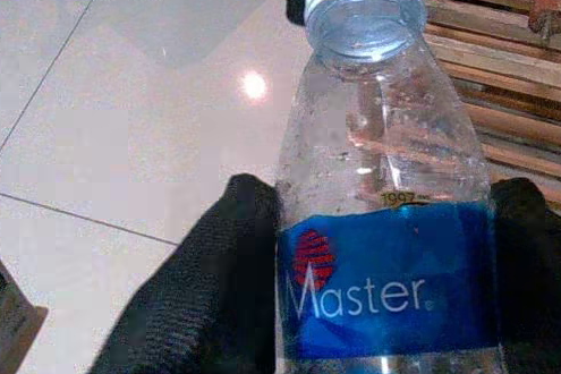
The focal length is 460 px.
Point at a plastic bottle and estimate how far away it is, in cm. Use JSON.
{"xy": [389, 350], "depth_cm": 7.5}
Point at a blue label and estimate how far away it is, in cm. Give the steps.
Location: (387, 282)
Edge pixels: (279, 286), (492, 275)
Apparent size = √((492 - 279)² + (286 - 275)²) = 213 px
Physical size ≈ 3.8 cm
Depth = focal length · physical size / apparent size = 460 · 3.8 / 213 = 8.2 cm
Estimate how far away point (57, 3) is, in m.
1.005
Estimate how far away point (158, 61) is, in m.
0.919
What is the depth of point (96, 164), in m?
0.855
